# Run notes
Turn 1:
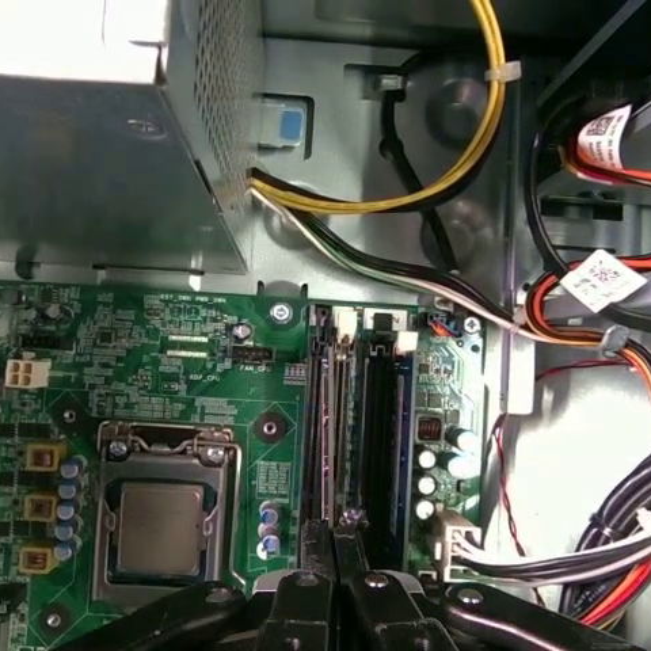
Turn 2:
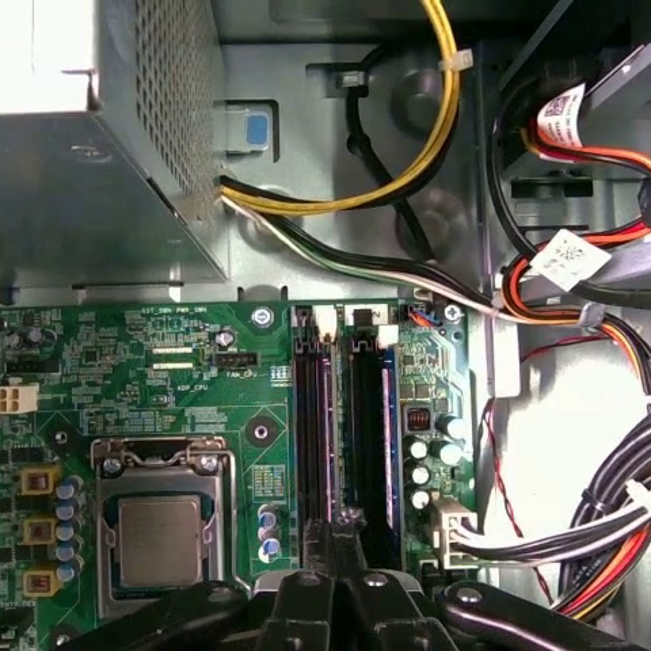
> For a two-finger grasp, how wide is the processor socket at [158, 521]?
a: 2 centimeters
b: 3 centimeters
b: 3 centimeters
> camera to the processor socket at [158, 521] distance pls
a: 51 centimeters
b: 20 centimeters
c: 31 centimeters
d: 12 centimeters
b: 20 centimeters
